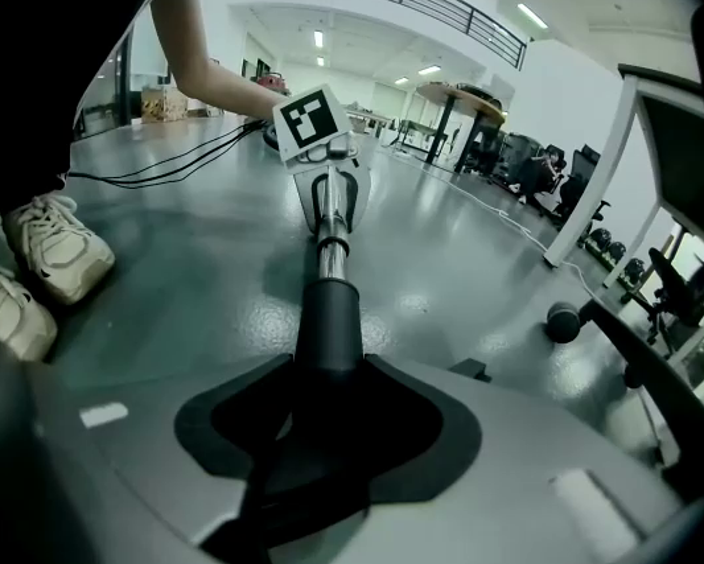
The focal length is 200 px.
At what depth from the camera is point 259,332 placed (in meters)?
0.17

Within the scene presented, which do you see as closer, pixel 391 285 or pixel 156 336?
pixel 156 336

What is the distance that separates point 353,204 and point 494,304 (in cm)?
28.0

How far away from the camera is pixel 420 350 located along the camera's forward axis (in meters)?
0.20

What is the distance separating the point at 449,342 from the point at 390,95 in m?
10.31

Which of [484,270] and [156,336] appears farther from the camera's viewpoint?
[484,270]

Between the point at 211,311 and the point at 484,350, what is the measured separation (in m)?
0.31

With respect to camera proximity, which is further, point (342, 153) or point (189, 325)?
point (342, 153)

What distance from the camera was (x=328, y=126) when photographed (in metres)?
0.19

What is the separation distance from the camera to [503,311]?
0.962ft

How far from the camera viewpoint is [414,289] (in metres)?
0.27

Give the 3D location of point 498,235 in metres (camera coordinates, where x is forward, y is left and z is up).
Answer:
(0.592, -0.498, 0.144)

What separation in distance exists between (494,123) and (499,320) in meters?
2.42

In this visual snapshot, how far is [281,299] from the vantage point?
208mm

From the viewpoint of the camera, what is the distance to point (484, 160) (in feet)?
7.85

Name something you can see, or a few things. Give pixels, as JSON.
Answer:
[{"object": "nozzle", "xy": [330, 324]}]

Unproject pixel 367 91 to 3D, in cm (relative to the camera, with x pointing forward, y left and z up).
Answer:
(628.1, -87.7, 791.0)

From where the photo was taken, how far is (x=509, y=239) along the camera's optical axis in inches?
23.69
